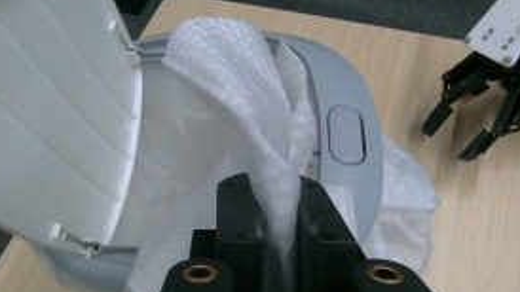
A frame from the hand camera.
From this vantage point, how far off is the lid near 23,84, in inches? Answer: 7.6
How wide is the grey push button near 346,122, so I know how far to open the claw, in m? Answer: 0.020
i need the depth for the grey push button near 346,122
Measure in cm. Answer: 24.5
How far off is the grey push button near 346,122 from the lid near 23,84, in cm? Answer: 17.4
